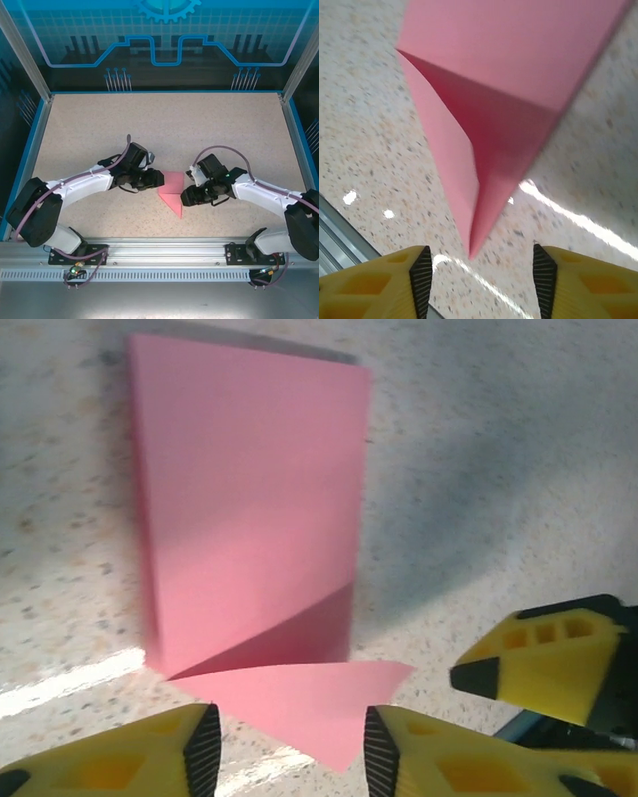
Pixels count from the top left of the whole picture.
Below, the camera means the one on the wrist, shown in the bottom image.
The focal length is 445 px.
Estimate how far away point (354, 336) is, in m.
0.175
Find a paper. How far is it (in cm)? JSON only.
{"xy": [252, 508], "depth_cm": 15.5}
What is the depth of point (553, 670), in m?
0.178
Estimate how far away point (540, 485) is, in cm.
29.6
